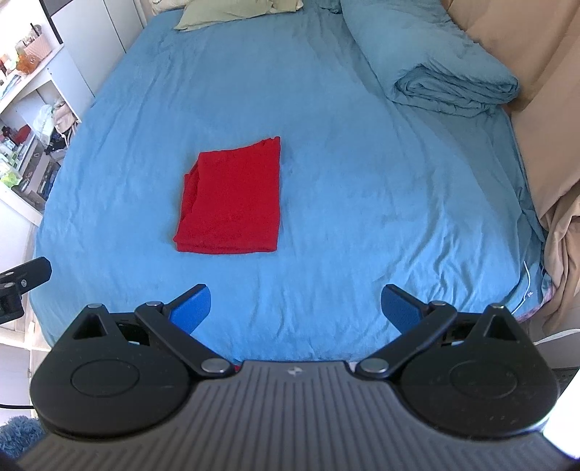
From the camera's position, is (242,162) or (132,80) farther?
(132,80)

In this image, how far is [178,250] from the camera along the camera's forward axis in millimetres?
555

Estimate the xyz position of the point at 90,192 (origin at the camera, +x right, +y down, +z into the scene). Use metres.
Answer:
(-0.623, -0.133, 0.639)

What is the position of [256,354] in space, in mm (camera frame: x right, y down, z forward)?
(-73, 219, 465)

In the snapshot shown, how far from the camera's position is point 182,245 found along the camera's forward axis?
21.95 inches

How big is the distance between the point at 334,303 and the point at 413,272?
0.588 ft

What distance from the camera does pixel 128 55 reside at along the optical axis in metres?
0.953

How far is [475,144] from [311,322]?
29.60 inches

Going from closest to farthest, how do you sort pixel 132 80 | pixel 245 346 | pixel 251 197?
pixel 245 346 < pixel 251 197 < pixel 132 80

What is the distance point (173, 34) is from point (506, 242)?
1.677 meters

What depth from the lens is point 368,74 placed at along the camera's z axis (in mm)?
813

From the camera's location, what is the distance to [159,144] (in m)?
0.714

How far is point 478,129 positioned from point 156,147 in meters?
1.060

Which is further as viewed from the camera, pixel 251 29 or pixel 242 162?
pixel 251 29

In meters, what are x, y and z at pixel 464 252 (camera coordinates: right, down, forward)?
(0.392, 0.037, 0.540)

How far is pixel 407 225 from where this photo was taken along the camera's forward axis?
1.890ft

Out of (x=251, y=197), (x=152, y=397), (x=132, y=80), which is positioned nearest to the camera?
(x=152, y=397)

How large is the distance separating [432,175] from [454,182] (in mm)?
69

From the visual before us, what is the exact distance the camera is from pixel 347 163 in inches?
26.01

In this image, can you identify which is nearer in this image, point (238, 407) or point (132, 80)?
point (238, 407)

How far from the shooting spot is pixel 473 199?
2.008 ft

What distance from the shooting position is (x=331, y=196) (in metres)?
0.617

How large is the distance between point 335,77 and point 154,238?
0.784 m
